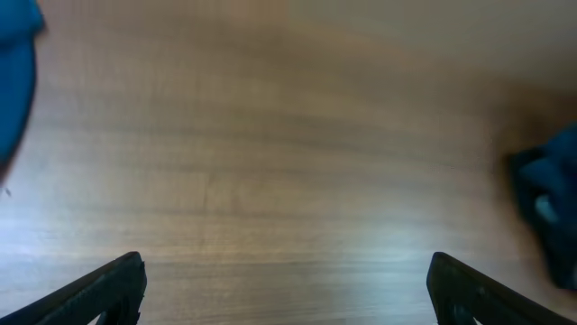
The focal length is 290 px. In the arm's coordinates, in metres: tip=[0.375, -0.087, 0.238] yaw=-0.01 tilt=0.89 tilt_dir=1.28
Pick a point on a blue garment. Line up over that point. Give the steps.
Blue garment: pixel (21, 17)
Where the gripper would land: (209, 276)
Error right in the picture ≈ -0.235 m
Error up in the picture ≈ 0.263 m
Picture right, in the arm's axes = (cos(yaw), sin(yaw)) = (cos(-0.01), sin(-0.01)) = (1.000, -0.010)
Picture up, in the arm's axes = (-sin(yaw), cos(yaw)) = (0.010, 1.000)
Move = error right × picture right + error up × picture up = -0.235 × (1.000, -0.010) + 0.263 × (0.010, 1.000) = (-0.232, 0.265) m
Goal = tip + move = (0.375, -0.087) + (-0.232, 0.265) = (0.143, 0.178) m
Length of the move = √((-0.232)² + 0.265²) = 0.352 m
Lined up before the move (within 0.02 m)? 0.352 ≥ 0.02, so no
